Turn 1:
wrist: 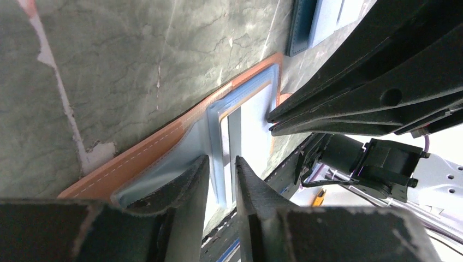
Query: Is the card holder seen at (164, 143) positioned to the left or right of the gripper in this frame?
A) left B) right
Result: A
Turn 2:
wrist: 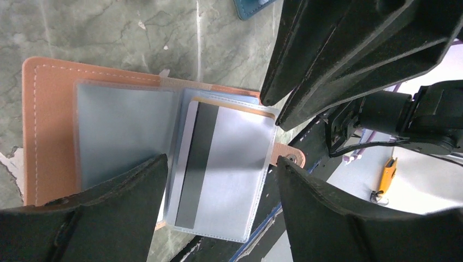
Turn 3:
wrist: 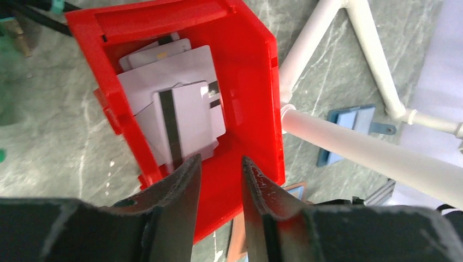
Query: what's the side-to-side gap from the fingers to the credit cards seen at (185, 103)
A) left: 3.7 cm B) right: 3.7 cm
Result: A
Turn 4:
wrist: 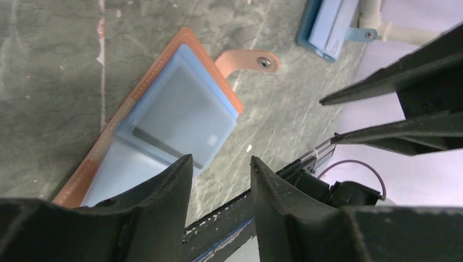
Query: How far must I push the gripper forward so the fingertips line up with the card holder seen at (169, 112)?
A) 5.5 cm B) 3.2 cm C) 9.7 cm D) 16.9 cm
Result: B
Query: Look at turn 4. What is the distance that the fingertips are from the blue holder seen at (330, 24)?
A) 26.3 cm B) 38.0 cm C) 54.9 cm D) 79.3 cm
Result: A
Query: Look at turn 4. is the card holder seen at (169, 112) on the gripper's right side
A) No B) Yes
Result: A
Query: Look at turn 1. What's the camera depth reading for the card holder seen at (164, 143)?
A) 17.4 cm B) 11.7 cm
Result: B
